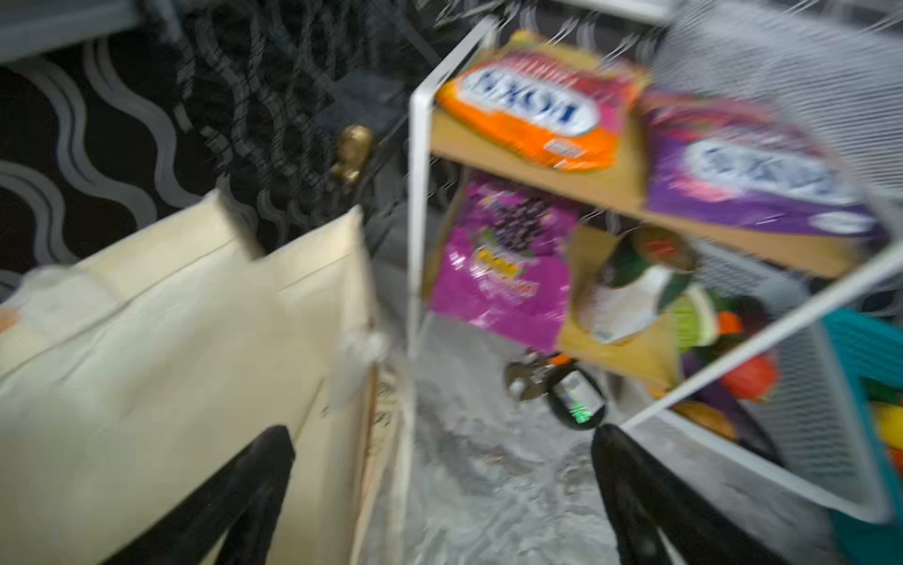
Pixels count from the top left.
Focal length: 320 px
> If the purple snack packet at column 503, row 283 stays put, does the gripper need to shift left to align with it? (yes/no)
no
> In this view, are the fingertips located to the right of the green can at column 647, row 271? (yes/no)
no
